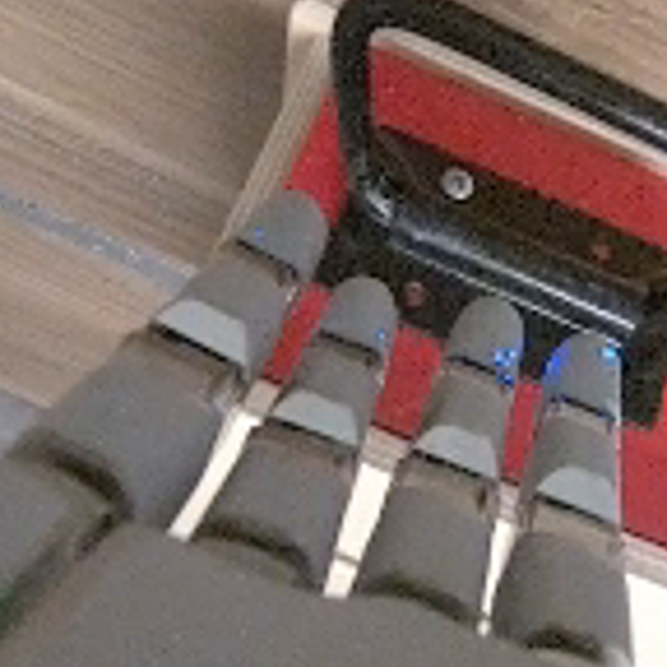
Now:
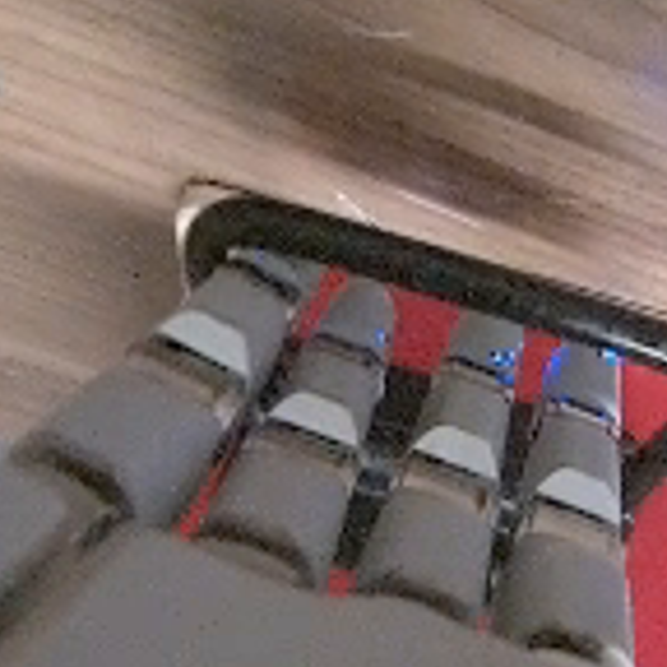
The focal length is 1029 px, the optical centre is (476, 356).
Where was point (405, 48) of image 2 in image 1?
out of view
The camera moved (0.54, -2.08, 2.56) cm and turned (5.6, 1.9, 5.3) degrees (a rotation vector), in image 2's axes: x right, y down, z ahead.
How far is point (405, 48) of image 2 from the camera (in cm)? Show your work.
In image 1: out of view, so can't triangulate
Depth ≈ 19.9 cm
